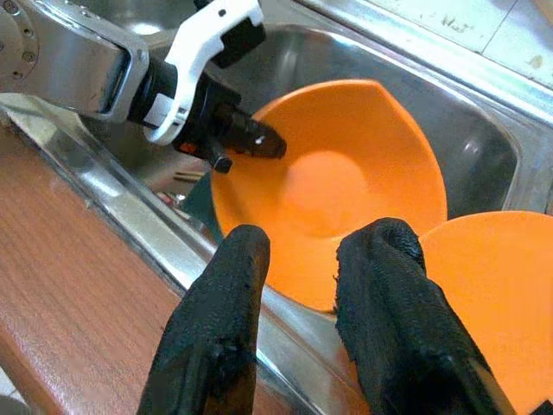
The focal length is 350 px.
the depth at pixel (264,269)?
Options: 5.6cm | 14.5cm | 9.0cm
9.0cm
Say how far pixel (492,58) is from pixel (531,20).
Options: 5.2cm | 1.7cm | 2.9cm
5.2cm
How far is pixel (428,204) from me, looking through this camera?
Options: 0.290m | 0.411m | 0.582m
0.290m
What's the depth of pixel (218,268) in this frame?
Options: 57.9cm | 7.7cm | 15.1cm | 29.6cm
7.7cm
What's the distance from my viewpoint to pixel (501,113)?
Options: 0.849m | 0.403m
0.403m
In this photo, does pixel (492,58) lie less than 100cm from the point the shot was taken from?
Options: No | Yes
Yes
